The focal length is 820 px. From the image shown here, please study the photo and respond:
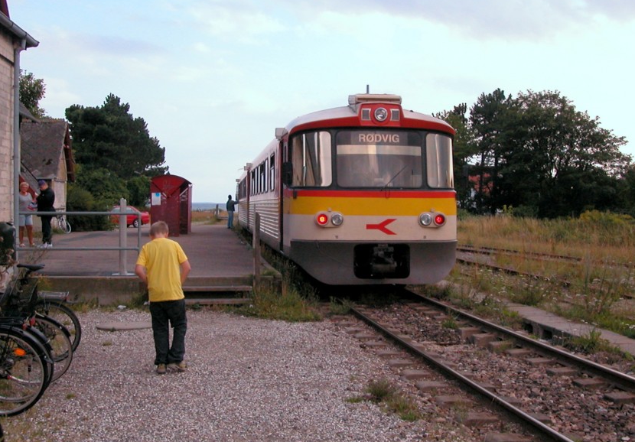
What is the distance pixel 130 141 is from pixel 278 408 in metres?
71.7

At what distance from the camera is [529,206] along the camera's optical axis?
61.8 metres

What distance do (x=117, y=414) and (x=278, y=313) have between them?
5.15 m

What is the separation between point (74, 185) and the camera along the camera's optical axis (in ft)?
161

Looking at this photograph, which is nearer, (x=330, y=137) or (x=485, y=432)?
(x=485, y=432)

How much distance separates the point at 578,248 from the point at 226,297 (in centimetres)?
1319

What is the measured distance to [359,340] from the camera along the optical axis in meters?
9.91

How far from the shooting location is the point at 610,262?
57.8 ft

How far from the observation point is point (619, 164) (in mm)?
61419

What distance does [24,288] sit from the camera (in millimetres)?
7888

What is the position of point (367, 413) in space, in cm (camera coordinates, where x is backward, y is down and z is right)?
(-664, 154, 41)

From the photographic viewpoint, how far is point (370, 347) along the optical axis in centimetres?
939

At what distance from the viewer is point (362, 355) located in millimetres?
8985

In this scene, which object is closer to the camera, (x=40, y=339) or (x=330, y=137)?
(x=40, y=339)

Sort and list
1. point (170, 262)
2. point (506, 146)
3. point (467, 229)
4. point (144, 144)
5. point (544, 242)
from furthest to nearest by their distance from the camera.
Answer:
point (144, 144), point (506, 146), point (467, 229), point (544, 242), point (170, 262)

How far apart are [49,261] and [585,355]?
33.4 ft

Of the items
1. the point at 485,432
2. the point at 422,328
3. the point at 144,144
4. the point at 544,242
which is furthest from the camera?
the point at 144,144

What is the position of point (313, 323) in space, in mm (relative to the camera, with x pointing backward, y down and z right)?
(-11326, 1398, -54)

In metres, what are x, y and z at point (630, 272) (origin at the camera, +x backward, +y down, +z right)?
(-14.98, 0.96, 5.78)

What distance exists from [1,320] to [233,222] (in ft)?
109

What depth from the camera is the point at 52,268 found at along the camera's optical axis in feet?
45.9

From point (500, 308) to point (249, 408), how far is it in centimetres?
591

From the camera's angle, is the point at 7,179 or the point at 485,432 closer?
the point at 485,432
